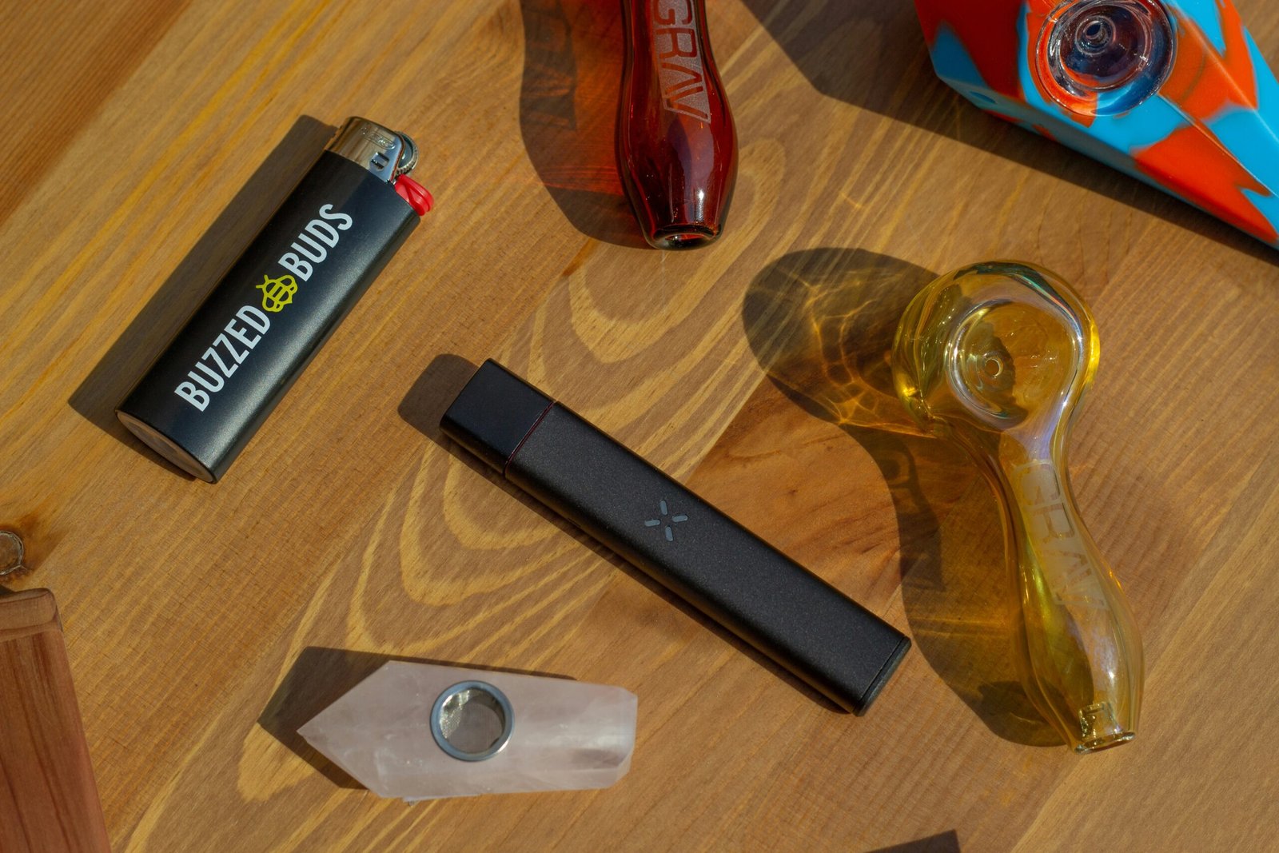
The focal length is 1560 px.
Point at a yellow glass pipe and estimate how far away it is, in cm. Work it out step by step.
Position in the image: (1016, 435)
Endpoints: (970, 266), (1108, 746)
Size in pixels = √((1108 − 970)² + (746 − 266)²) = 499 px
True size ≈ 10.0 cm
Depth = focal length × true size / size in pixels = 1560 × 10.0 / 499 = 31.3 cm
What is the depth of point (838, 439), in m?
0.328
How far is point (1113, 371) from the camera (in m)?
0.331
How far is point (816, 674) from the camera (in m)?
0.310
